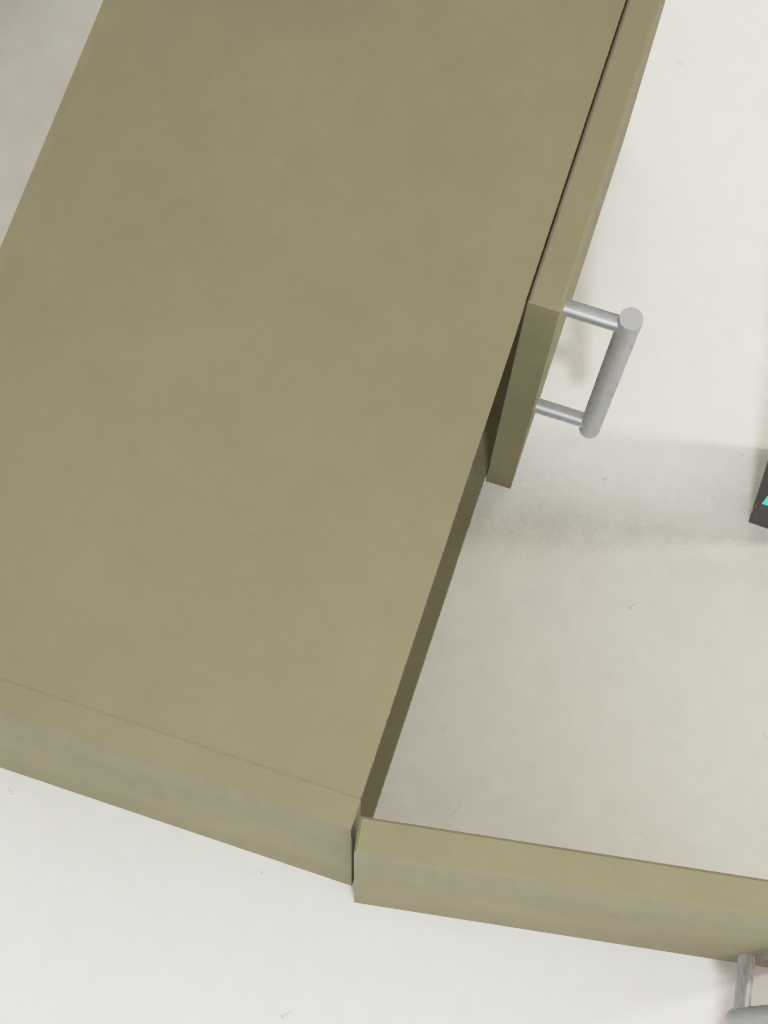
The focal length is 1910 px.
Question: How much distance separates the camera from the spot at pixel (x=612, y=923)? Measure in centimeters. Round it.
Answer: approx. 86 cm

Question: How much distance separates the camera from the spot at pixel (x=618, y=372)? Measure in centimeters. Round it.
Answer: approx. 90 cm

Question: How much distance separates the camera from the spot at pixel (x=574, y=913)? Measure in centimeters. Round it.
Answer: approx. 84 cm

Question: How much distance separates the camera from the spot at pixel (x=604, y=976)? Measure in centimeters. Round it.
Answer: approx. 97 cm

